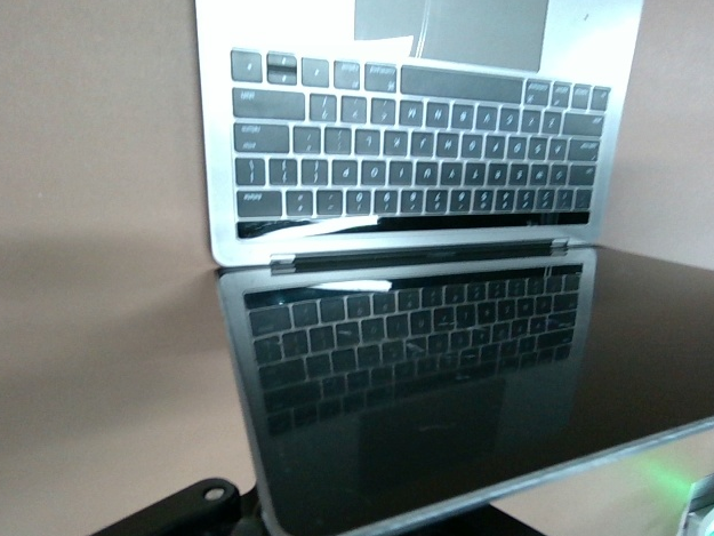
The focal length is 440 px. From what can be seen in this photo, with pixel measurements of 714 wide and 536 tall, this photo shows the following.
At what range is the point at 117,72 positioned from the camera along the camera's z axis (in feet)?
0.74

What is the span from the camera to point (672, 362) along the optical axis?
0.17 m

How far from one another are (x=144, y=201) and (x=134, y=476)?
0.18m

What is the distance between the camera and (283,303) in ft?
0.73

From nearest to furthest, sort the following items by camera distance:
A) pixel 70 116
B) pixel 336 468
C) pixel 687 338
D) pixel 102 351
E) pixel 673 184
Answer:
pixel 336 468 < pixel 687 338 < pixel 70 116 < pixel 102 351 < pixel 673 184

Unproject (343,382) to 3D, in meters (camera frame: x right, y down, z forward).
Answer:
(-0.005, 0.040, 0.155)

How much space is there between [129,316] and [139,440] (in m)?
0.09

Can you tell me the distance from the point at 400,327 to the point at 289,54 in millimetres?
162

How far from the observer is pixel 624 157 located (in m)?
0.35

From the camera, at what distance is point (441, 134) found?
289mm

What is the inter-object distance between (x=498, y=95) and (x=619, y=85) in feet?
0.36

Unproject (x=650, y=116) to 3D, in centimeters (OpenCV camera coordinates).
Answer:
(23.6, -12.2, 35.2)

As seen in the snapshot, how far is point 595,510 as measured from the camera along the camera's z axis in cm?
48.1

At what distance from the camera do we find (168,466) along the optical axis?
11.45 inches

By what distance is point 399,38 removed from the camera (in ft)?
0.86

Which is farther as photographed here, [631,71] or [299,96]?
[631,71]

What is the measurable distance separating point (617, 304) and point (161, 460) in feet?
0.96

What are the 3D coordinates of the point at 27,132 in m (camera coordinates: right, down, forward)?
(-0.162, -0.067, 0.219)

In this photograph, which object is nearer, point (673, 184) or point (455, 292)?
point (455, 292)

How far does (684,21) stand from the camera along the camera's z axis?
1.109 ft

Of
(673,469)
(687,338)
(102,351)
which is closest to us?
(687,338)

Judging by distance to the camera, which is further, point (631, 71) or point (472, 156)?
point (631, 71)

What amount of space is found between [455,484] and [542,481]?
0.02 meters
